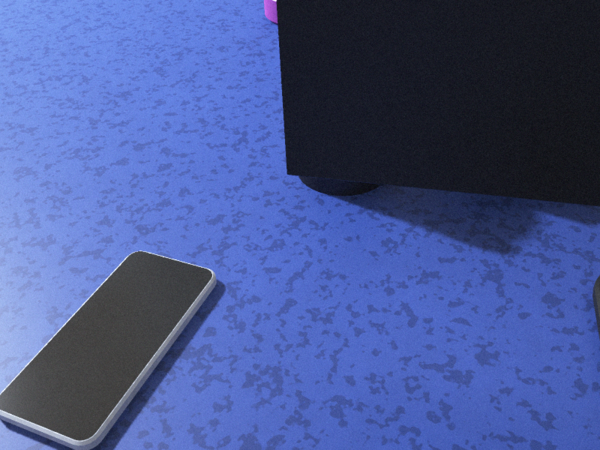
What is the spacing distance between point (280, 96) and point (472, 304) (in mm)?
322

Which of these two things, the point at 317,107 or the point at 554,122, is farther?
the point at 317,107

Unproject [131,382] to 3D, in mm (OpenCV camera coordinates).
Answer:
(-96, 89, 366)

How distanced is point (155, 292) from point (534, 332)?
0.241 m

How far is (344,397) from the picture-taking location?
362 mm

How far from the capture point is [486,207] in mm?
492

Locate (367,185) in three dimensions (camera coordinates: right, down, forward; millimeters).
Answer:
(54, -31, 509)

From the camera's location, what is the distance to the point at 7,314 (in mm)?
423

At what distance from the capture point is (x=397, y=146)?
30.3 cm

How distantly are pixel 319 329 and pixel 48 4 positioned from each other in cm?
70.1

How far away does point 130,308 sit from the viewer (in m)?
0.411

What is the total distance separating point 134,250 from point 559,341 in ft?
0.962

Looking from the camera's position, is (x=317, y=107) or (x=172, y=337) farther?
(x=172, y=337)

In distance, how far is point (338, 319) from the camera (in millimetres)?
408

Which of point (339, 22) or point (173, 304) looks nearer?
point (339, 22)

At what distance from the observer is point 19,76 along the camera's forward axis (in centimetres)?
70.5

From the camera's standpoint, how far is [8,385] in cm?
36.8
